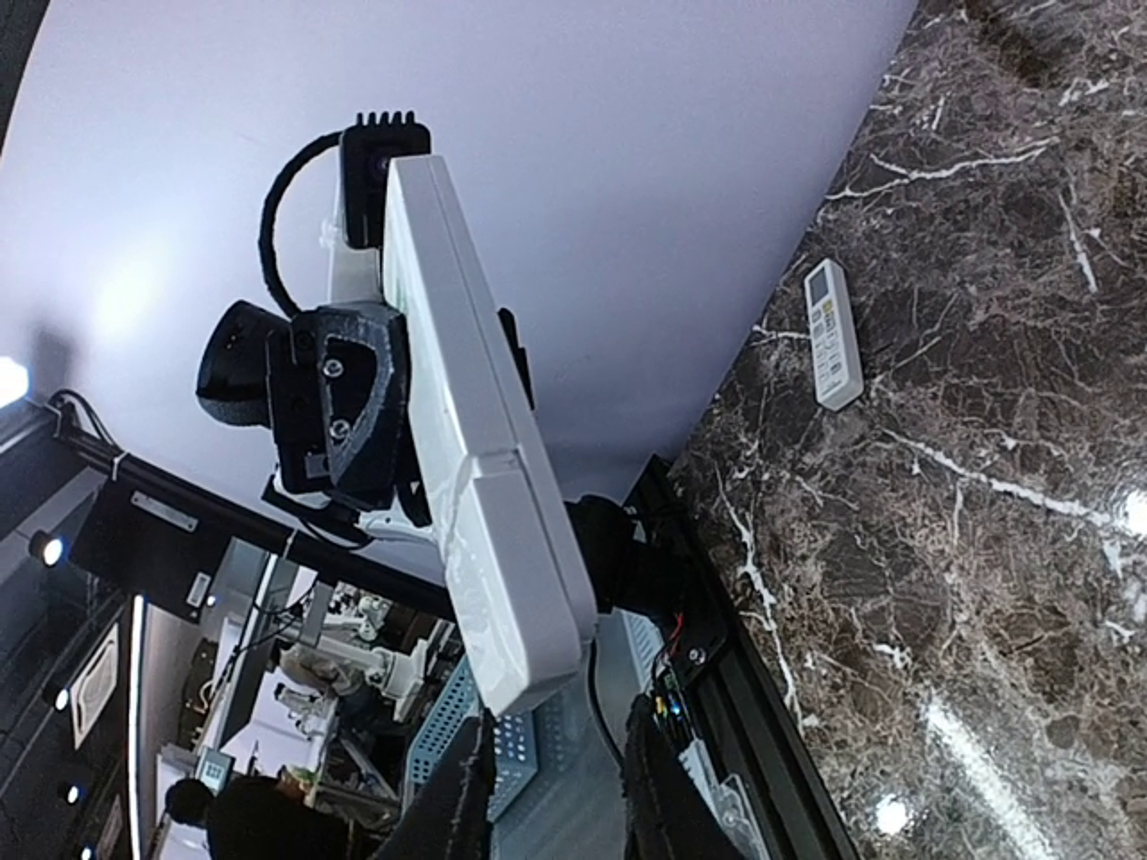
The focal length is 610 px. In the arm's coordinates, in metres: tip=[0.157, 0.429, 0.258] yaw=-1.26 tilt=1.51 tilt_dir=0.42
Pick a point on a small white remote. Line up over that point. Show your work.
Small white remote: at (837, 377)
Spot straight below the gripper: (1089, 792)
Error right in the image ≈ 0.007 m (as if seen from straight overhead; perspective puts the point's pixel left of the landing spot)
Error up in the image ≈ 0.330 m
Image right, in the arm's axes = (cos(yaw), sin(yaw)) = (cos(-1.26), sin(-1.26)) = (0.306, -0.952)
Image up, in the arm's axes = (-sin(yaw), cos(yaw)) = (0.952, 0.306)
Move = error right × image right + error up × image up = 0.007 × (0.306, -0.952) + 0.330 × (0.952, 0.306) = (0.316, 0.094) m
New position = tip + move = (0.157, 0.429) + (0.316, 0.094) = (0.473, 0.523) m
Distance to move = √(0.316² + 0.094²) = 0.330 m
Already lined up (within 0.02 m)? 0.330 ≥ 0.02, so no
